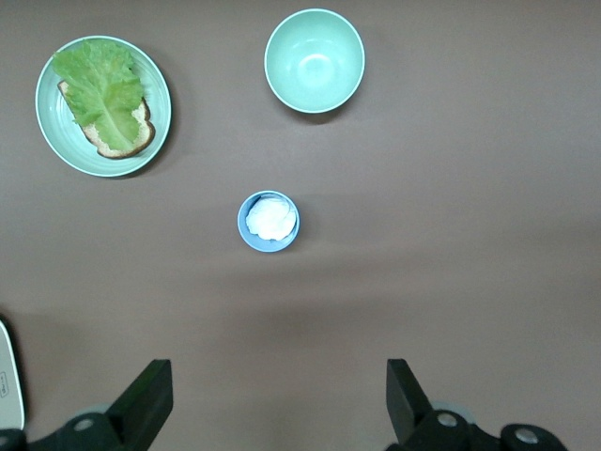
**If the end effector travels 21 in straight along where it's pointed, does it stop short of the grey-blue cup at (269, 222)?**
no

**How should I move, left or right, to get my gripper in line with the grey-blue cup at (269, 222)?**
left

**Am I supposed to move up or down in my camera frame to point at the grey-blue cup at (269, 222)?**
up

